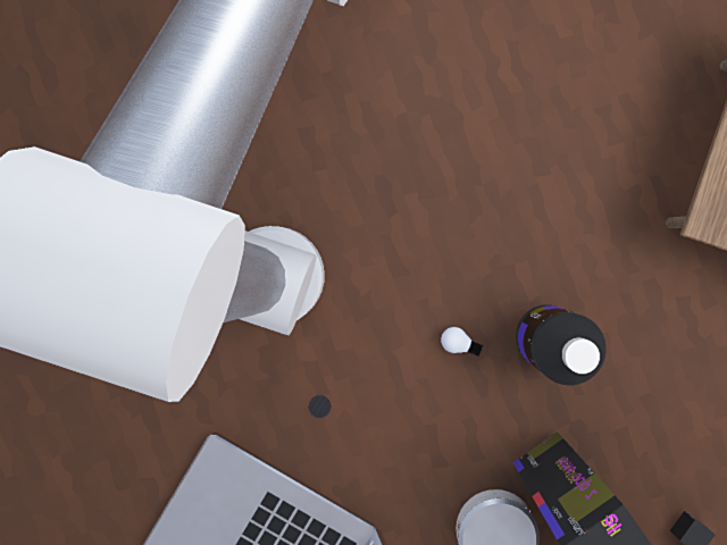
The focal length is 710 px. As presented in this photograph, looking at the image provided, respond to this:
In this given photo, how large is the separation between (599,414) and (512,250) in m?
0.203

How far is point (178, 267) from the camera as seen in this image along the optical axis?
25.4cm

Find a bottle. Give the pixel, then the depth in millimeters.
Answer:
(561, 344), 638 millimeters

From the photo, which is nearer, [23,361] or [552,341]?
[552,341]

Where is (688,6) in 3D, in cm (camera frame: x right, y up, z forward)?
(34.7, 28.4, 74.0)

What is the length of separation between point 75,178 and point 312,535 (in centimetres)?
59.0

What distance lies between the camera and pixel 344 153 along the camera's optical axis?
2.489ft

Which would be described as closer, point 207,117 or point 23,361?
point 207,117

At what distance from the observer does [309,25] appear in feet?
2.475

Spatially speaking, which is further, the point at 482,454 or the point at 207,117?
the point at 482,454

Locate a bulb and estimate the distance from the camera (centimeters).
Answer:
[459,342], 73.5 centimeters

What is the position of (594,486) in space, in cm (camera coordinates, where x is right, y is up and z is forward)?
(19.9, -18.4, 60.0)

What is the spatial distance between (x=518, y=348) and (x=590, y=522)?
0.233 metres

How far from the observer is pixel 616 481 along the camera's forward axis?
0.762 m

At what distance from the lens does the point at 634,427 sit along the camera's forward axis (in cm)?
75.9

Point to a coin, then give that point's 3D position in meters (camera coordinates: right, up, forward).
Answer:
(319,407), at (-0.047, -0.145, 0.768)

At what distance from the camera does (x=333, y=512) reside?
0.762 meters

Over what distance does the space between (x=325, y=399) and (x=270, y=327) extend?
0.159 metres

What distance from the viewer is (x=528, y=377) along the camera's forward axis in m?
0.761

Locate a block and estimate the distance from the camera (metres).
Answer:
[692,530], 0.734 metres

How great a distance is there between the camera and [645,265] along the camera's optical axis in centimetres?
75.2
